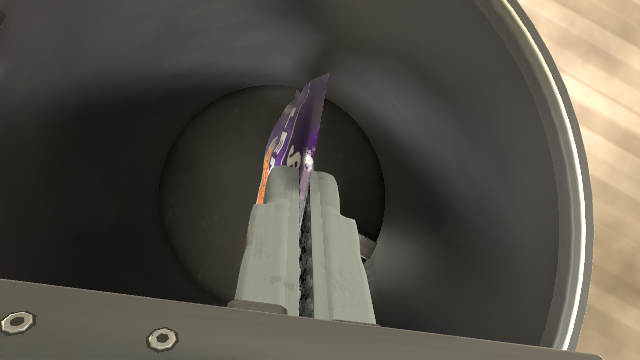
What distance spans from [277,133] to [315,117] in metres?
0.109

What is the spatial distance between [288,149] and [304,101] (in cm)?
2.1

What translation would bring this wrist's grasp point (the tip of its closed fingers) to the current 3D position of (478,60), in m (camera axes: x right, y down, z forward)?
(0.071, -0.052, 0.011)

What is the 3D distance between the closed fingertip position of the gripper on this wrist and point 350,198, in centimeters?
30.0

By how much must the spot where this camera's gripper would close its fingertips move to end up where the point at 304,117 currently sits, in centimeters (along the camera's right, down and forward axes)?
(0.2, -2.9, 1.0)

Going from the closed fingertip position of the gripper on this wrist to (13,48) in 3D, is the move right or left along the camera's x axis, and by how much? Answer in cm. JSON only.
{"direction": "left", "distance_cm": 12.0}

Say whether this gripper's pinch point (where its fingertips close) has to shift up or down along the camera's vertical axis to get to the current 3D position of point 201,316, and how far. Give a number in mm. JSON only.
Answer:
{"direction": "down", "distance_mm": 18}

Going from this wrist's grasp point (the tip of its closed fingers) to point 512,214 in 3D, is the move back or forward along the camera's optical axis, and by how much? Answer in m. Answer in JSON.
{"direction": "forward", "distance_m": 0.023}

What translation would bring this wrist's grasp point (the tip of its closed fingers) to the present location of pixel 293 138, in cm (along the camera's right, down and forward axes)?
(-0.3, -2.2, 2.1)

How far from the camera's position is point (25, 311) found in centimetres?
6.7

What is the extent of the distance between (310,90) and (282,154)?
0.107ft

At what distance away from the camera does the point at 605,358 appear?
50.2 cm

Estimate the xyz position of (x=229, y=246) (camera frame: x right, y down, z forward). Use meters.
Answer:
(-0.093, 0.069, 0.456)

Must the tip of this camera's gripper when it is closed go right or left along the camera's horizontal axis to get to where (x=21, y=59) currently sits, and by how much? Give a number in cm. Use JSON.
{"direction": "left", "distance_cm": 12.2}

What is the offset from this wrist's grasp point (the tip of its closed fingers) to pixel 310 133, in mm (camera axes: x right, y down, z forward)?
(4, -21, -4)

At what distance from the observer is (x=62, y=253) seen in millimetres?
263

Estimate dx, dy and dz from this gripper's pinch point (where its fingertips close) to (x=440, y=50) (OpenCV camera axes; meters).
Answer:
(0.062, -0.063, 0.033)

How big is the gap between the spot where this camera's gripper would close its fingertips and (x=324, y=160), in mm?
298

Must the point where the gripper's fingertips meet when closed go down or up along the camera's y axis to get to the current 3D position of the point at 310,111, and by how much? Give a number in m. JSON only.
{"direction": "up", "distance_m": 0.031}

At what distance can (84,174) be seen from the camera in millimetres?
292
